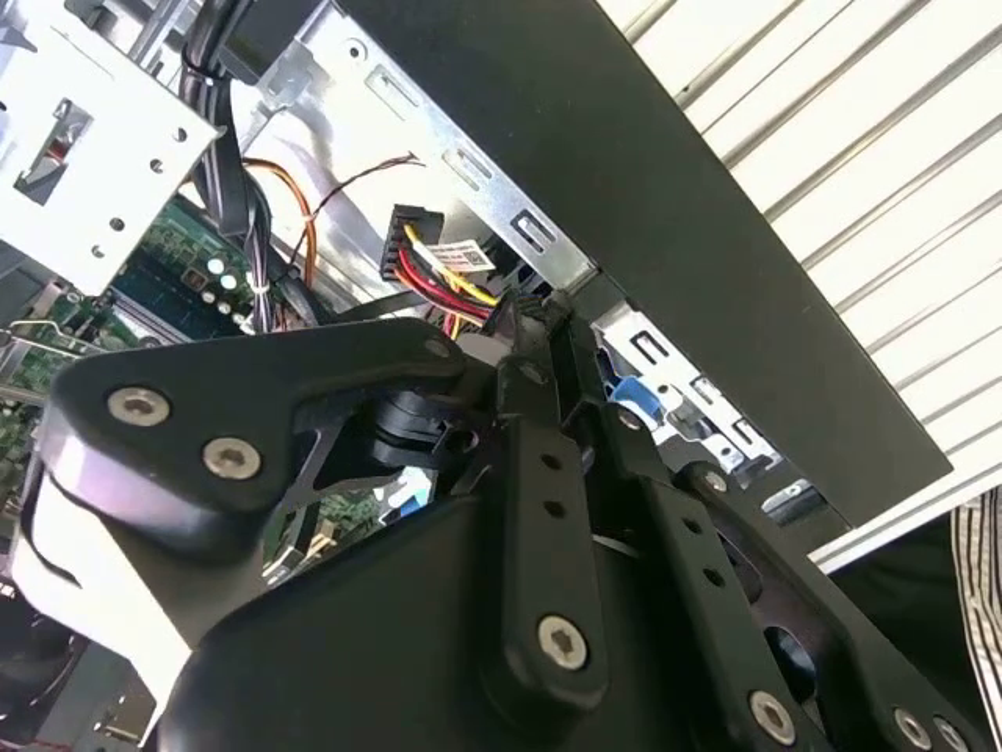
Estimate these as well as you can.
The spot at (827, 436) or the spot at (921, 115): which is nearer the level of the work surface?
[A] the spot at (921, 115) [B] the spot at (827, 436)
A
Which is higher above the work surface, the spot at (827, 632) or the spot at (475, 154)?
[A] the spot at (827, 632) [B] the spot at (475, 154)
A
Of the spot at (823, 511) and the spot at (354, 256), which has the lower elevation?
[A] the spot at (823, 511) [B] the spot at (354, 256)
B
